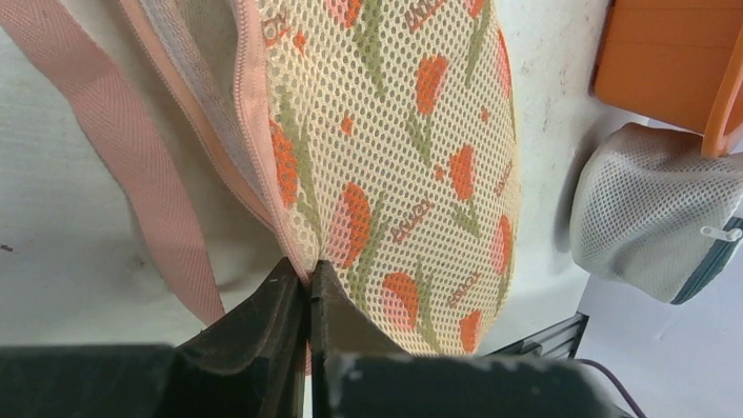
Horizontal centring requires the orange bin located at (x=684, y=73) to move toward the left.
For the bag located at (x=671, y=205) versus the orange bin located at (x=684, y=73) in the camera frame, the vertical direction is down.
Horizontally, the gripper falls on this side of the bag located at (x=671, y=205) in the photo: left
